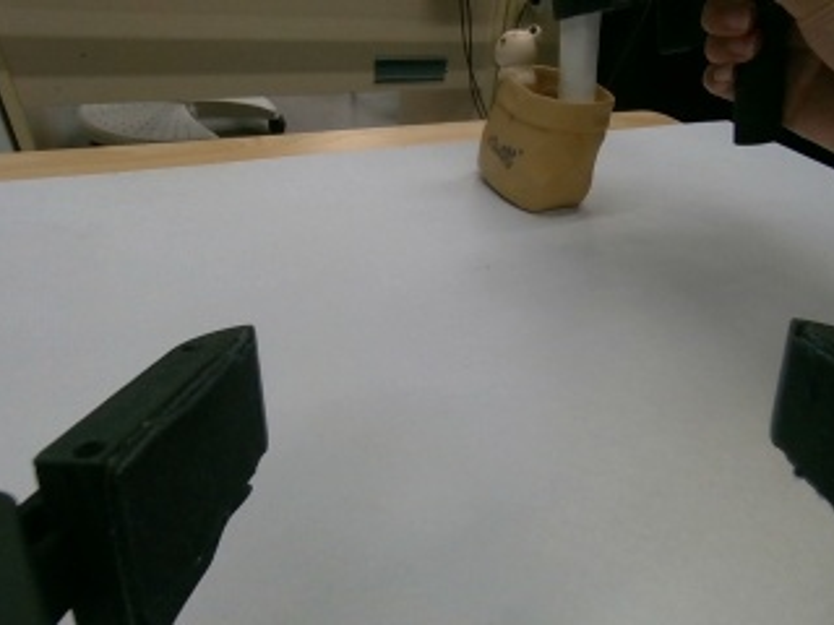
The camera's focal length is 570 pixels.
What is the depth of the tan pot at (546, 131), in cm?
38.5
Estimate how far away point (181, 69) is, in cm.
125.5
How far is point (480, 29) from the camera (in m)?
1.534
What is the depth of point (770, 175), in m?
0.505
